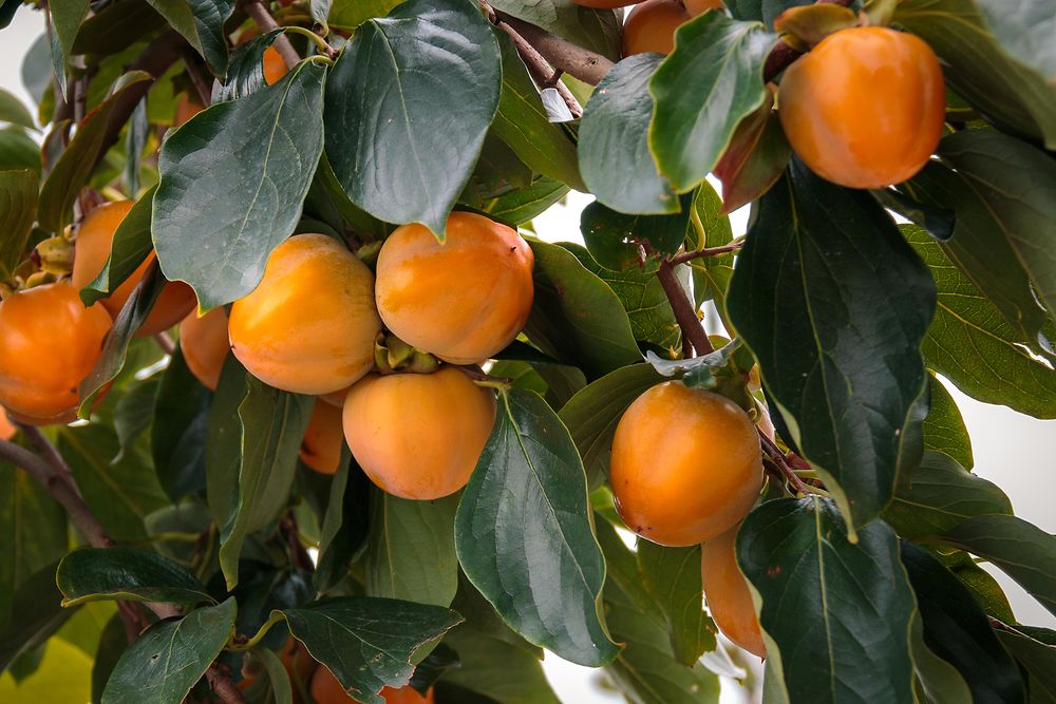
How wide is the partially hidden fruit at x=864, y=106, for grasping purposes?
Answer:
About 6.4 centimeters, judging by the image.
Planning a pinch grasp on the thin twig at x=706, y=252: how wide is it?
Answer:
Best guess: 0.4 centimeters.
Could you tell me whether the persimmon fruit at x=683, y=465 would fit into a gap 20 centimeters wide? (yes/no)
Answer:
Yes
Teleop here, how wide is the dark green leaf at x=818, y=340 so I can set the jaws?
Answer:
Just about 7.8 centimeters.
How long does the dark green leaf at x=818, y=340 measure from end to end?
Answer:
It comes to about 15.2 centimeters.
